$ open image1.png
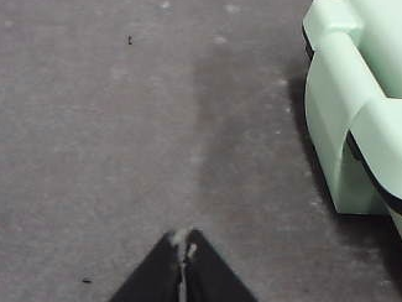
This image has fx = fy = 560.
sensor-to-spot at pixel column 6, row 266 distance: 25.9 cm
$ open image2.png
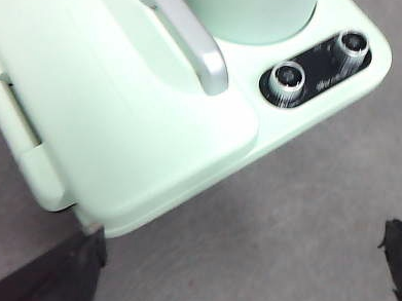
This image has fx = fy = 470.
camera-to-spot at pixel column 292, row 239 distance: 44.6 cm
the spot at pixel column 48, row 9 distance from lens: 43.6 cm
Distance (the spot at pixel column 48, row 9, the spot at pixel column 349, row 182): 33.5 cm
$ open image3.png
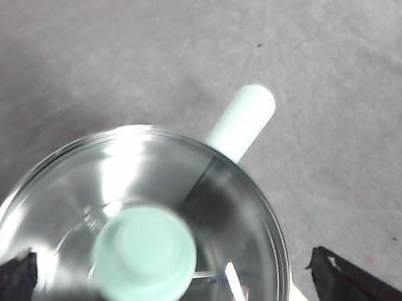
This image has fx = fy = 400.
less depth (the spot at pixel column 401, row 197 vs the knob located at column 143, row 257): the knob located at column 143, row 257
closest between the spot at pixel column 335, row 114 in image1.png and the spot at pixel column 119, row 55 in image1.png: the spot at pixel column 335, row 114 in image1.png
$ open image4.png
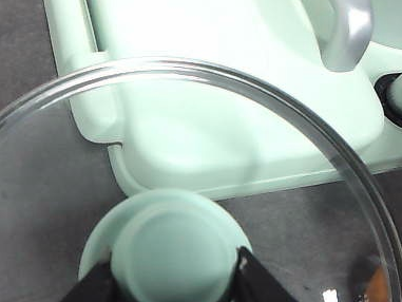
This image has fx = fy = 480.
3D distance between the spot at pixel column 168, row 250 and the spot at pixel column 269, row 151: 17.0 cm
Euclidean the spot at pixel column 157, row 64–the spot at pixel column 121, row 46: 11.7 cm
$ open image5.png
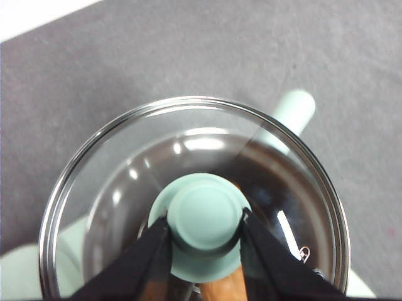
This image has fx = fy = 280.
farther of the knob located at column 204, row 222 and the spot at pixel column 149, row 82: the spot at pixel column 149, row 82
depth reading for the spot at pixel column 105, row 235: 16.5 cm
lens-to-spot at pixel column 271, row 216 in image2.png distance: 45.5 cm
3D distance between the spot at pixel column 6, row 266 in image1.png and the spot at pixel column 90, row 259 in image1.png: 3.8 cm
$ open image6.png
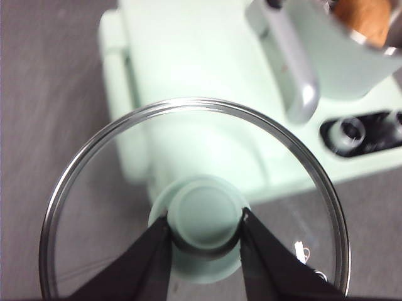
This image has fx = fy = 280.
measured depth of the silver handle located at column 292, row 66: 26.3 cm
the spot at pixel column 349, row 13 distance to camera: 31.2 cm
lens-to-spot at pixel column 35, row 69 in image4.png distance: 35.7 cm
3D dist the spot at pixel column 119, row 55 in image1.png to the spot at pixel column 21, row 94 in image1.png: 8.9 cm
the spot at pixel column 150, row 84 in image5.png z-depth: 39.5 cm
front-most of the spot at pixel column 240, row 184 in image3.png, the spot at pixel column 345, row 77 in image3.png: the spot at pixel column 240, row 184 in image3.png
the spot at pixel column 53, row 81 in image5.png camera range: 38.4 cm
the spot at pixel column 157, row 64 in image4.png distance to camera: 17.0 cm
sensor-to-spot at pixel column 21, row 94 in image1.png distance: 37.2 cm
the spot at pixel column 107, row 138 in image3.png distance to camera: 22.7 cm
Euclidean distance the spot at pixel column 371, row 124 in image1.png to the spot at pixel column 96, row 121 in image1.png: 17.8 cm
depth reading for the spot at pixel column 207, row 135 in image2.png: 38.9 cm
